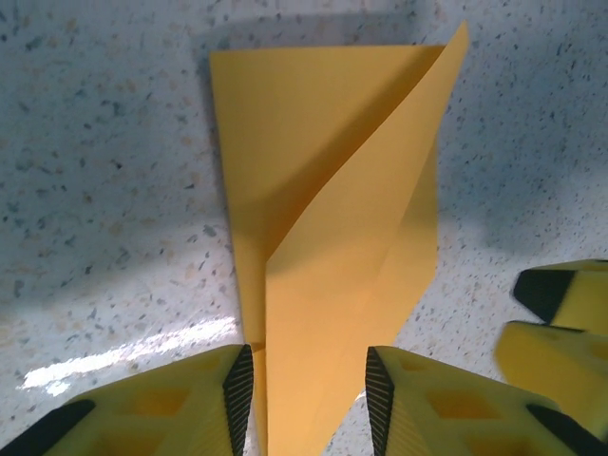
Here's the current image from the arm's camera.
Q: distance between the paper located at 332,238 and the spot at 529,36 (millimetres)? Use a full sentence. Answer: Taking depth into account, the paper located at 332,238 and the spot at 529,36 are 145 millimetres apart.
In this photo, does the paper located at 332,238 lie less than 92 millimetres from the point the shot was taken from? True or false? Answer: False.
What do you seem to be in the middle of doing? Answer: Possibly folding or picking up paper.
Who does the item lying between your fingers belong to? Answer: Can't tell from the photo.
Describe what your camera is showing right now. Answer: A folded piece of yellow-orange paper lies on a pale, speckled surface. Two yellow fingers with dark ridged tips reach in from the bottom, on either side of the paper. Another yellow and black object is partly visible at the right edge, and a bright reflection shines on the surface at the lower left.
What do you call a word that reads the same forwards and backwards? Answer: A palindrome.
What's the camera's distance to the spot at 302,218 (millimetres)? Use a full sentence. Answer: The distance between the lens and the spot at 302,218 is 119 millimetres.
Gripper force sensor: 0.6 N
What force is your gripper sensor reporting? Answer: The gripper force sensor reads 0.6 N.
